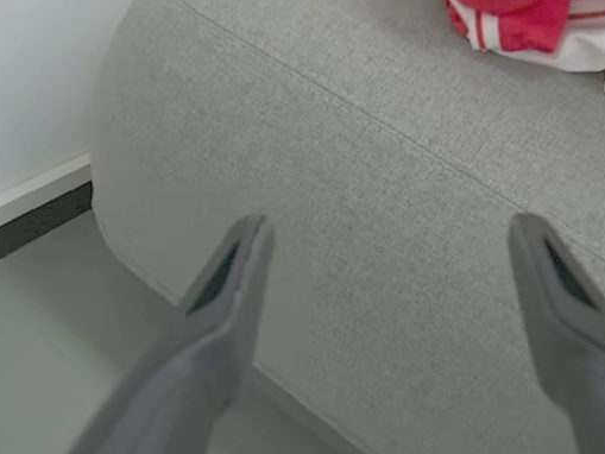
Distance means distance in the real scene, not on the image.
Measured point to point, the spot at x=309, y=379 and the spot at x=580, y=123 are 239 mm apart.
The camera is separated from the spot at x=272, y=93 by 333 mm.
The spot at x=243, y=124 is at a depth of 342 mm.
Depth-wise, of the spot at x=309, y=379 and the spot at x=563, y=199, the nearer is the spot at x=563, y=199.
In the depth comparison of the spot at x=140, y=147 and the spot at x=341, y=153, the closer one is the spot at x=341, y=153.
